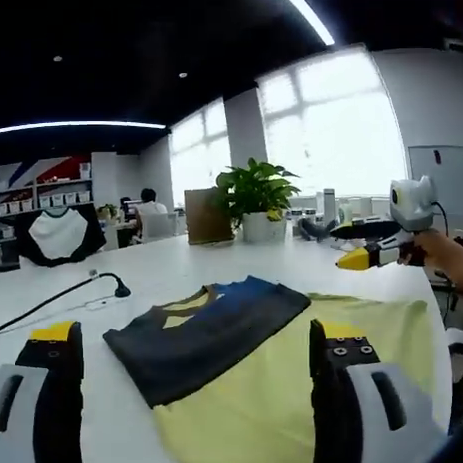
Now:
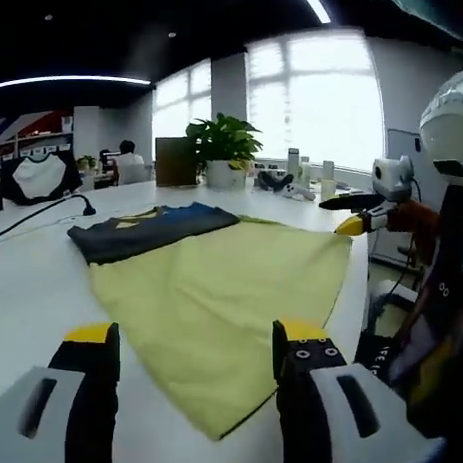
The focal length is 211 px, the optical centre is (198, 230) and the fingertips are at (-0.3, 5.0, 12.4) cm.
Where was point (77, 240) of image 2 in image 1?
[121, 356]
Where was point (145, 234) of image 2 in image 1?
[208, 343]
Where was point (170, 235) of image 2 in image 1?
[240, 342]
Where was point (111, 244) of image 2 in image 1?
[169, 368]
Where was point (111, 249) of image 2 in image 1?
[174, 380]
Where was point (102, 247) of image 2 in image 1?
[161, 376]
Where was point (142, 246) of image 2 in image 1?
[213, 369]
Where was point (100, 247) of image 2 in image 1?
[158, 376]
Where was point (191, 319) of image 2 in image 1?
out of view
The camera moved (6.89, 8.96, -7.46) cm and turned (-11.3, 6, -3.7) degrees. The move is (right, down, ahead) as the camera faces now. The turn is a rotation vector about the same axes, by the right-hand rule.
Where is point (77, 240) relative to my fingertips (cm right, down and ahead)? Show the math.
Same point in image 1: (121, 356)
Lens distortion: too large to triangulate
Depth ≈ 29.8 cm
Right of the camera ≈ -19.4 cm
Down from the camera ≈ 1.6 cm
Offset = (right, down, depth) - fingertips = (-19.4, 1.6, 29.8) - (-0.3, 5.0, 12.4) = (-19.1, -3.4, 17.4) cm
Between the fingers? no
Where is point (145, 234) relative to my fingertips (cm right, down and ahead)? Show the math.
Same point in image 1: (208, 343)
Lens distortion: too large to triangulate
Depth ≈ 34.4 cm
Right of the camera ≈ -8.8 cm
Down from the camera ≈ 0.7 cm
Offset = (right, down, depth) - fingertips = (-8.8, 0.7, 34.4) - (-0.3, 5.0, 12.4) = (-8.5, -4.3, 22.0) cm
Between the fingers? no
